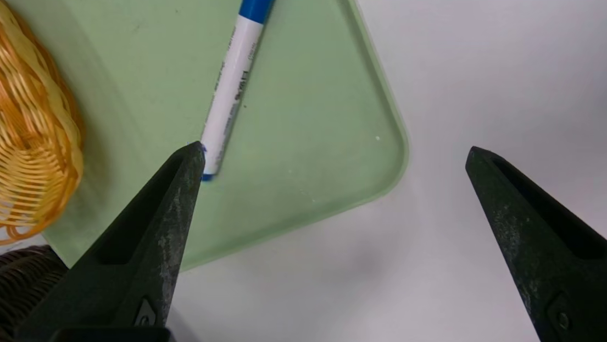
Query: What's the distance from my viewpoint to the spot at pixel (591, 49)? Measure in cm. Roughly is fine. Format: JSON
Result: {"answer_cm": 20}
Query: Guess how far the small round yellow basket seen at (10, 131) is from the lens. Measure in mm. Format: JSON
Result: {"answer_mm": 227}
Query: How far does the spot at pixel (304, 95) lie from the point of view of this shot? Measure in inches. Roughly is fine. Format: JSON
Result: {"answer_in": 9}
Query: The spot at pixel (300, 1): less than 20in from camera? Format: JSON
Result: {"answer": true}
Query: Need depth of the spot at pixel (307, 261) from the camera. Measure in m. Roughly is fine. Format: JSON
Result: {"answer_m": 0.27}
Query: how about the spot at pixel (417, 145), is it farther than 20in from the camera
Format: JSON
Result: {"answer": false}
